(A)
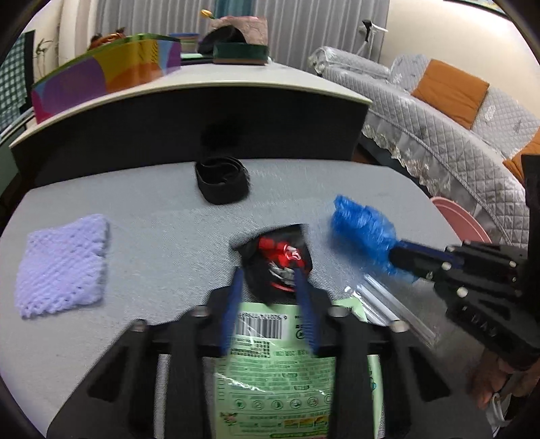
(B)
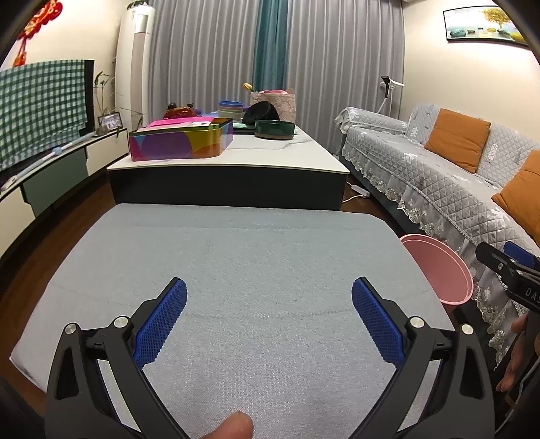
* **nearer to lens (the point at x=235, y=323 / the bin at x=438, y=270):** the point at x=235, y=323
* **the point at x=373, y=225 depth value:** 17.1 inches
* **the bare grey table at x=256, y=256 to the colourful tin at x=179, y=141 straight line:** 12.1 inches
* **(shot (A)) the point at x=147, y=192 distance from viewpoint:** 7.6 inches
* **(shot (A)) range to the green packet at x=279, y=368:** 3.6 inches
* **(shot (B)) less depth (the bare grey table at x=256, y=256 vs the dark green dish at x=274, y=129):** the bare grey table
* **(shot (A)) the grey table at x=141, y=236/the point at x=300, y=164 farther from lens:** the point at x=300, y=164
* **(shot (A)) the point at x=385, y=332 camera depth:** 2.6 inches
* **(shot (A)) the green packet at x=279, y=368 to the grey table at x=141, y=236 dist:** 5.9 inches
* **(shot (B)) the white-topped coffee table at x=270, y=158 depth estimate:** 18.0 inches
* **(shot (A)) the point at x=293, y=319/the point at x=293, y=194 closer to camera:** the point at x=293, y=319
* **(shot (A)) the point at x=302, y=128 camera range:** 9.3 inches
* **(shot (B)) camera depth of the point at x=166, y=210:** 16.9 inches
